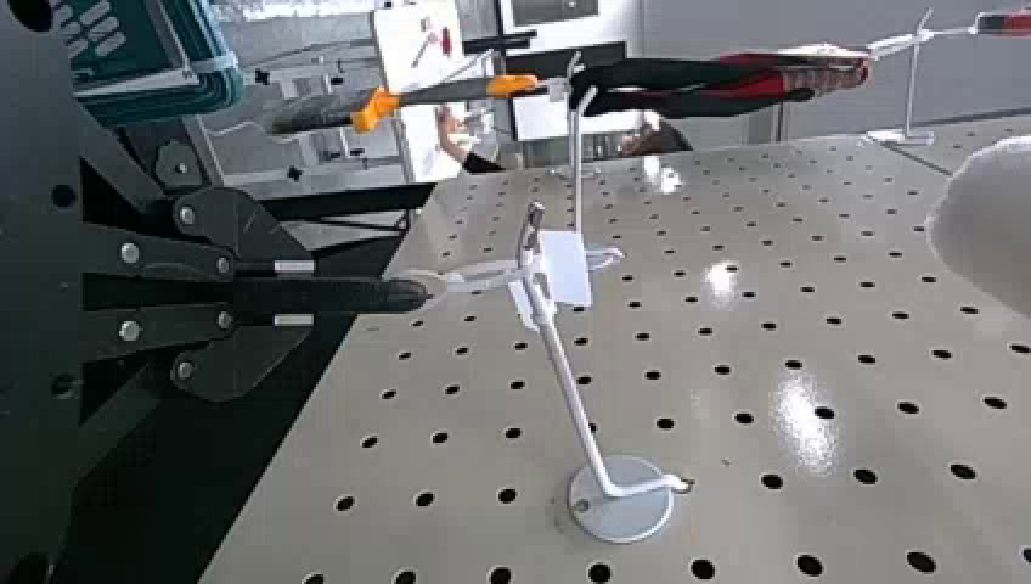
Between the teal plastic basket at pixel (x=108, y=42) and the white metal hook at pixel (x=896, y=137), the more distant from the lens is the white metal hook.
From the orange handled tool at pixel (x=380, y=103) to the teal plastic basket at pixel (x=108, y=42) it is 266 mm.
